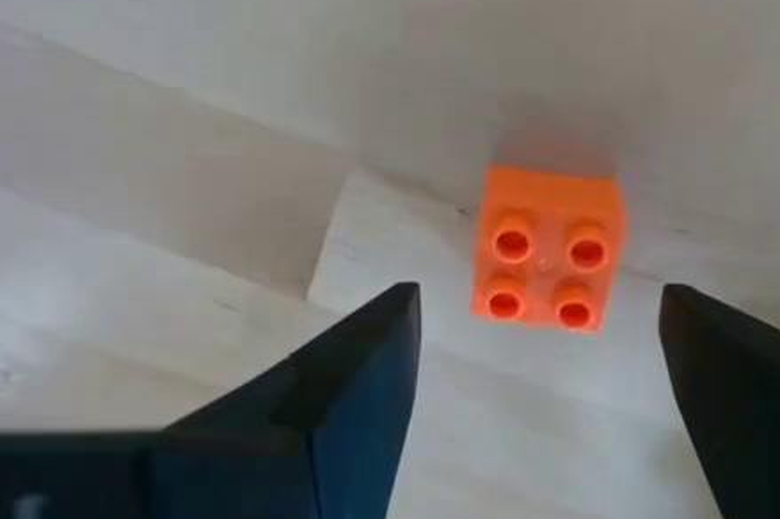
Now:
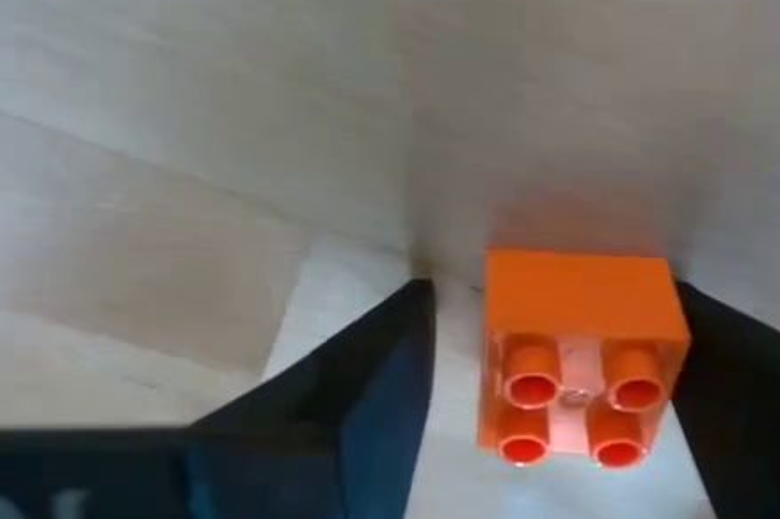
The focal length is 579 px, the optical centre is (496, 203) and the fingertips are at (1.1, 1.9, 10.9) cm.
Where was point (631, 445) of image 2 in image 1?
[585, 306]
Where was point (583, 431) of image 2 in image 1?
[550, 301]
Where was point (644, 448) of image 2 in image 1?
[595, 313]
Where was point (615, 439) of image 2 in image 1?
[572, 299]
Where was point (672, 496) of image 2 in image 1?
[650, 422]
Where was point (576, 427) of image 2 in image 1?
[545, 298]
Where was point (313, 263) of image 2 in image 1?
[349, 194]
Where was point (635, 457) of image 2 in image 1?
[588, 318]
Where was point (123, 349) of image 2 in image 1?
[216, 271]
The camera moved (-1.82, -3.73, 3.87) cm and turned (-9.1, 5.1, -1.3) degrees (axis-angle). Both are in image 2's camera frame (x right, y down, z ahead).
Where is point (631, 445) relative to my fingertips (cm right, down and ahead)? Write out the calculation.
Same point in image 1: (585, 306)
Lens distortion: small
Corrected for the turn = (585, 306) rotated by (9.1, -5.1, 1.3) degrees = (530, 214)
Shift in y = 214 - 445 = -231 px
Pixels from centre = 214 - 203 = 11 px
Depth = (focal length * move down - pixels from centre * move ahead) / shift = (579 * (-3.73) - 11 * 3.87) / (-231) = (-2159.67 - 42.57) / (-231) = -2202.24 / (-231) = 9.5 cm
Right of the camera = (x - centre x) * depth / focal length = (631 - 496) * 9.5 / 579 = 2.2 cm
Down from the camera = (y - centre y) * depth / focal length = (445 - 203) * 9.5 / 579 = 4.0 cm
Offset = (right, down, depth) - fingertips = (2.2, 4.0, 9.5) - (1.1, 1.9, 10.9) = (1.1, 2.1, -1.4) cm
Is that point where the fingertips would close? maybe
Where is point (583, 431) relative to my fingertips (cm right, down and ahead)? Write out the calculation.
Same point in image 1: (550, 301)
Lens distortion: small
Corrected for the turn = (550, 301) rotated by (9.1, -5.1, 1.3) degrees = (497, 208)
Shift in y = 208 - 431 = -223 px
Pixels from centre = 208 - 203 = 5 px
Depth = (focal length * move down - pixels from centre * move ahead) / shift = (579 * (-3.73) - 5 * 3.87) / (-223) = (-2159.67 - 19.35) / (-223) = -2179.02 / (-223) = 9.8 cm
Right of the camera = (x - centre x) * depth / focal length = (583 - 496) * 9.8 / 579 = 1.5 cm
Down from the camera = (y - centre y) * depth / focal length = (431 - 203) * 9.8 / 579 = 3.9 cm
Offset = (right, down, depth) - fingertips = (1.5, 3.9, 9.8) - (1.1, 1.9, 10.9) = (0.4, 2.0, -1.1) cm
Is that point where the fingertips would close? maybe
